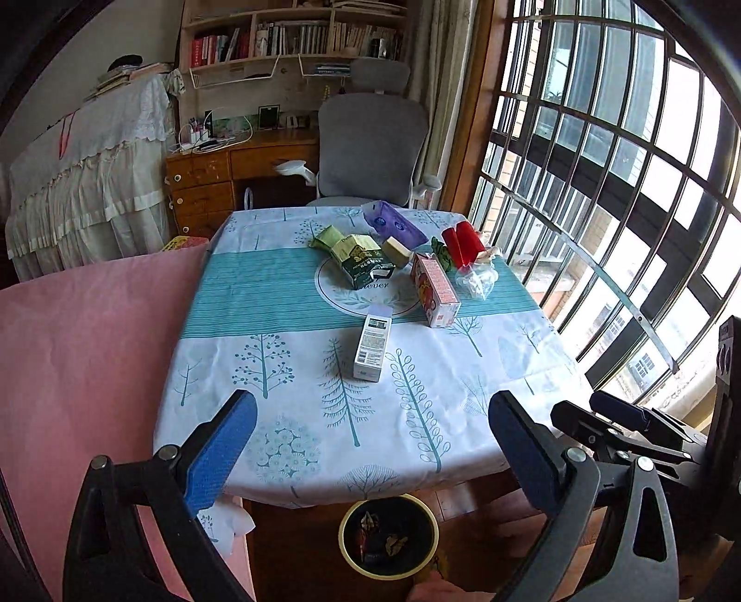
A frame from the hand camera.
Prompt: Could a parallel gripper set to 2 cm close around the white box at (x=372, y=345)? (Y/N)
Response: N.

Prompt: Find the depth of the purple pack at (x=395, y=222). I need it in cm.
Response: Approx. 58.0 cm.

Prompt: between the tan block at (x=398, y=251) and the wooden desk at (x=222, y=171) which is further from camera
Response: The wooden desk.

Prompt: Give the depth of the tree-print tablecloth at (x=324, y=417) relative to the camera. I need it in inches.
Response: Approx. 12.5 in.

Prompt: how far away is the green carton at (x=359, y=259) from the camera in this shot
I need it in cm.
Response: Approx. 48.4 cm.

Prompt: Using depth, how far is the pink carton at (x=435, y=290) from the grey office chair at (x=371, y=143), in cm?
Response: Approx. 94.6 cm.

